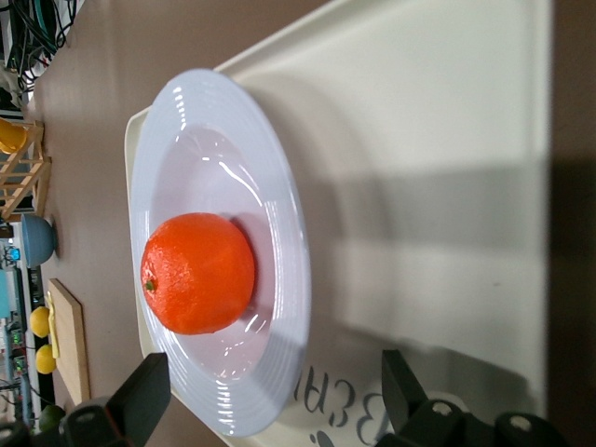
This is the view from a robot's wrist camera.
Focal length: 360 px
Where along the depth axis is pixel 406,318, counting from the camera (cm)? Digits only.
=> 15.8
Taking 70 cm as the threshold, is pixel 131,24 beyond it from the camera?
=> no
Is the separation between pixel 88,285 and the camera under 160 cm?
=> yes
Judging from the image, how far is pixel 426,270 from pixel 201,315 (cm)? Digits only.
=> 12.3
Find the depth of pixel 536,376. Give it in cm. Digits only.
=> 12.1
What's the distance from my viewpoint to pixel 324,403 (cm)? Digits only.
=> 20.3
